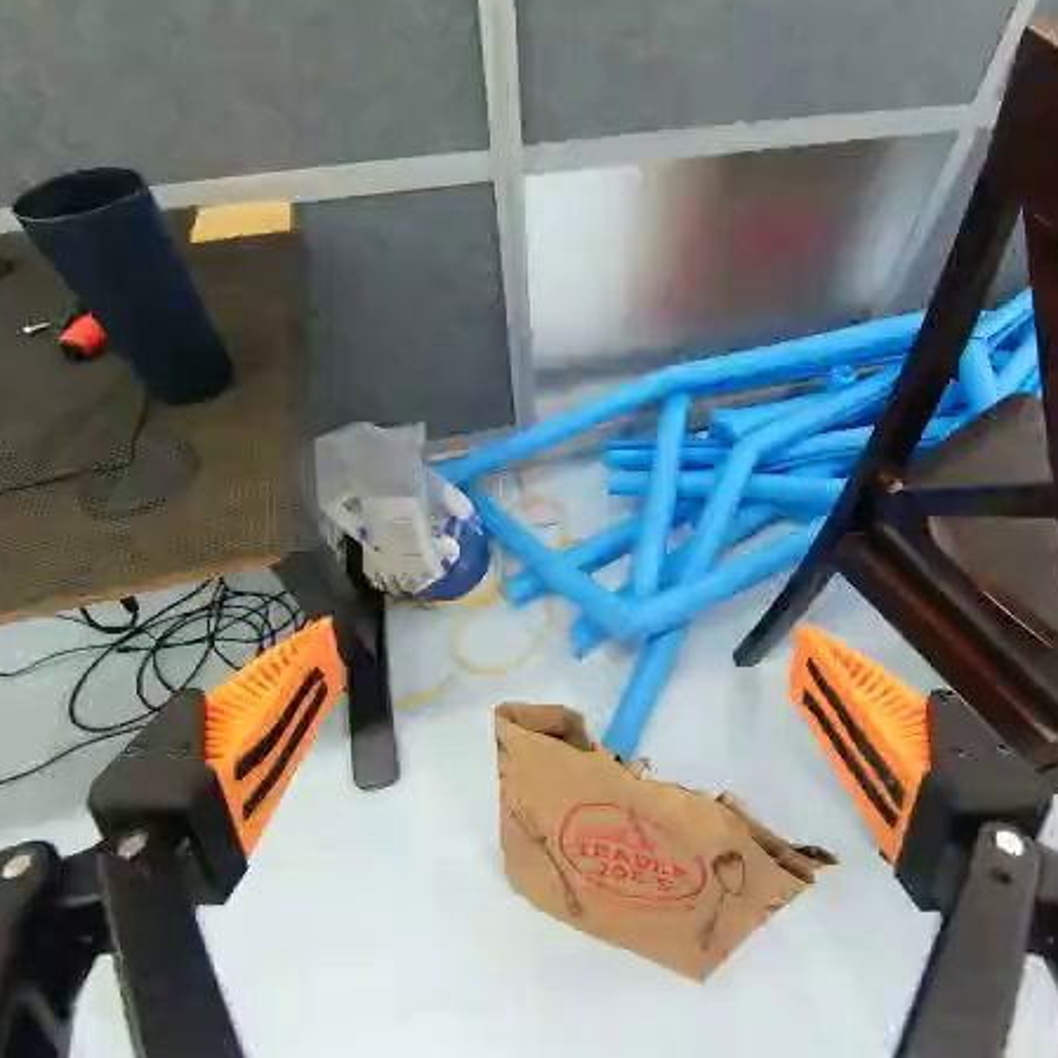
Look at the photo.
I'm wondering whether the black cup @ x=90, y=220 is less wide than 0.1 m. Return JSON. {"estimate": true}
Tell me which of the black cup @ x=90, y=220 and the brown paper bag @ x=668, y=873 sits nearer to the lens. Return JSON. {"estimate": "black cup"}
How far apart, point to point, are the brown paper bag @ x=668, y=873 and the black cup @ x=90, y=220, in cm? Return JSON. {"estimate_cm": 81.5}
